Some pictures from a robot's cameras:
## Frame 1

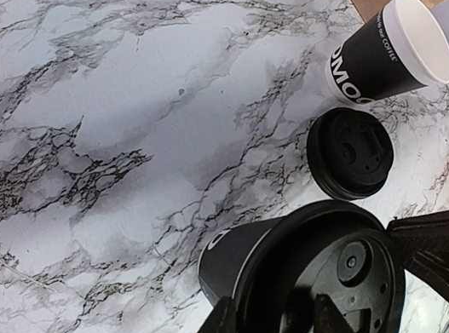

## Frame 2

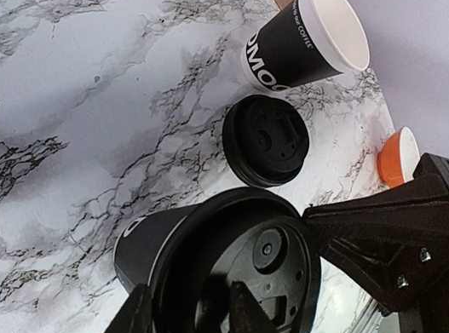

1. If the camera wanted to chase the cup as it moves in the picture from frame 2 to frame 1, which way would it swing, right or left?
Right.
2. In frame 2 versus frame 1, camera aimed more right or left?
Right.
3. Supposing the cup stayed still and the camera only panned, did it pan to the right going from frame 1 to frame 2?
Yes.
